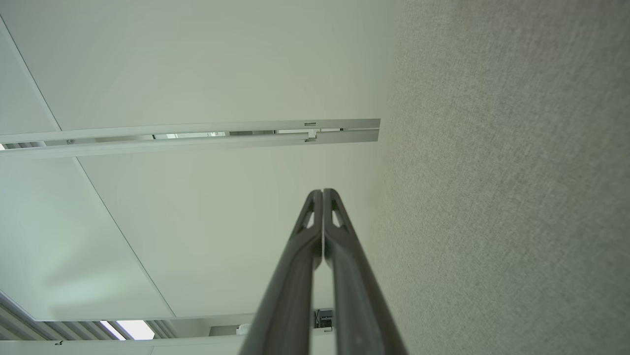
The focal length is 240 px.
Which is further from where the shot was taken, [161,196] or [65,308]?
[65,308]

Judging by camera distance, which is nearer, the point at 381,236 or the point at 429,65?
the point at 429,65

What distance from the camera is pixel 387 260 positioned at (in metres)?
0.39

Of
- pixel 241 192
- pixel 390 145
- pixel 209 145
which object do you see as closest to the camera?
pixel 390 145

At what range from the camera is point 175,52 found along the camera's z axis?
0.64m

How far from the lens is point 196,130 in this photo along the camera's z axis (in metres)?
0.76

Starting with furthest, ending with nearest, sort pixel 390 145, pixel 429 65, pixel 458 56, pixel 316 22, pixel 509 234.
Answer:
pixel 316 22 > pixel 390 145 > pixel 429 65 > pixel 458 56 > pixel 509 234

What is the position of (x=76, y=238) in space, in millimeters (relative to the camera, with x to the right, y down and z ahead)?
(-975, 255, 962)

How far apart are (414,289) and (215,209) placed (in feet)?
2.61

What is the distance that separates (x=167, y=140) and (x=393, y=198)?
73.4cm

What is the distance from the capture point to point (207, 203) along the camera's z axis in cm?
90.3

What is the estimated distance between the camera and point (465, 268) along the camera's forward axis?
0.652ft

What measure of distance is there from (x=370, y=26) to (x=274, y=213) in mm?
685

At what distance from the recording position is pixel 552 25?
12.1cm

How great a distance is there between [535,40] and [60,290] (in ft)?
5.95

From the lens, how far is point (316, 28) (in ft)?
2.04

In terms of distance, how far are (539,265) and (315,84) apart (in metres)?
0.65

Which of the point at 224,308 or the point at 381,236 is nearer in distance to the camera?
the point at 381,236

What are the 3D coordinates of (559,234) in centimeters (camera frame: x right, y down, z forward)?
(13.1, 3.1, 12.5)

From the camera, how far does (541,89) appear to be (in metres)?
0.13

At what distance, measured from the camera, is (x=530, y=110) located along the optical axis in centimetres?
13.7

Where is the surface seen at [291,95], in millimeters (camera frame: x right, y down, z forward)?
(-64, -235, 709)

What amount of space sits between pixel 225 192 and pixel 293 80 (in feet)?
1.51
